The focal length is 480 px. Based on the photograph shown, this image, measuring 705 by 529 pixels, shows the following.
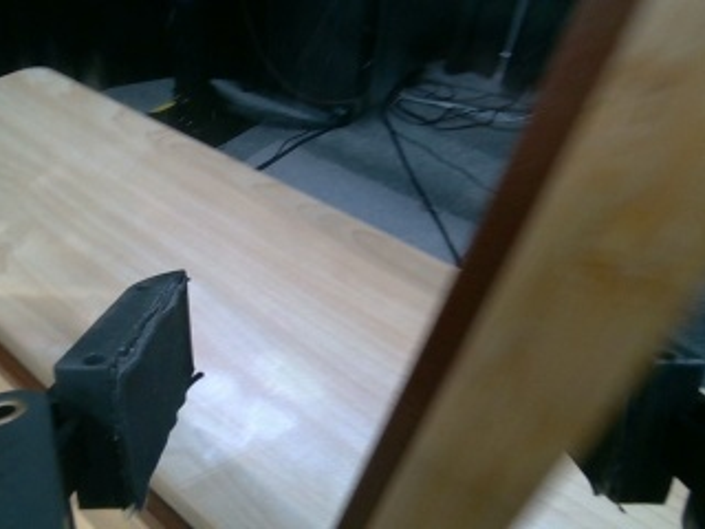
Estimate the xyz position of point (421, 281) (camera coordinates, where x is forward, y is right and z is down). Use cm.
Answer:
(31.6, 4.4, 1.1)

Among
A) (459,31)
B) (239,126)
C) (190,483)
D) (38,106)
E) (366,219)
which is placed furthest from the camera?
(459,31)

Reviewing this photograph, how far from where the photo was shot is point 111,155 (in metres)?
0.375

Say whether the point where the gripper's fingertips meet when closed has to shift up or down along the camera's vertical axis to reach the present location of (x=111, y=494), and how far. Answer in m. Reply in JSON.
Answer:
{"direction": "down", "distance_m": 0.025}

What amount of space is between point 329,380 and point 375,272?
8.6 centimetres

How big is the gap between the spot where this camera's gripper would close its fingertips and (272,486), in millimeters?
144

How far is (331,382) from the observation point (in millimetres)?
257

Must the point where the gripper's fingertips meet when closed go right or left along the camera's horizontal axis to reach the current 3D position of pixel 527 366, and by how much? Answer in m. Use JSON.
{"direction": "right", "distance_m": 0.028}

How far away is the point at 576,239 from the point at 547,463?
35 millimetres

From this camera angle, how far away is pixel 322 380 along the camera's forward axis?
257 mm

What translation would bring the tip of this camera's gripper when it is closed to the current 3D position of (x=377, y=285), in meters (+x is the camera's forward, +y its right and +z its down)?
(0.196, 0.017, 0.005)

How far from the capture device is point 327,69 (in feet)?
4.879

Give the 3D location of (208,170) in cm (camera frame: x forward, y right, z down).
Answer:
(37.2, -11.5, -7.5)

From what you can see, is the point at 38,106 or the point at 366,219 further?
the point at 366,219

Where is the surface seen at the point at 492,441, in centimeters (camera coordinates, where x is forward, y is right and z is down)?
(7.9, 2.2, 2.9)

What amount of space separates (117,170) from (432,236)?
1046 millimetres

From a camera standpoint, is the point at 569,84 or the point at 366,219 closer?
the point at 569,84

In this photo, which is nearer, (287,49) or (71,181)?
(71,181)

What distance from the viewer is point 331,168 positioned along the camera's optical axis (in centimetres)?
149.0

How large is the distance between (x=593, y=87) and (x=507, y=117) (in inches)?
74.87

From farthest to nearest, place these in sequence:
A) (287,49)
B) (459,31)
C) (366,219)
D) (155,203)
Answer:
(459,31), (287,49), (366,219), (155,203)

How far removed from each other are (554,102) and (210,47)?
1.595m

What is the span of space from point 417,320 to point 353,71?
4.406 feet

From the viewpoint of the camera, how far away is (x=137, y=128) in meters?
0.403

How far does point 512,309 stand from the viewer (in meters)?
0.072

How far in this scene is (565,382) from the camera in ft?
0.217

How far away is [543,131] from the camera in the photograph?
2.64 inches
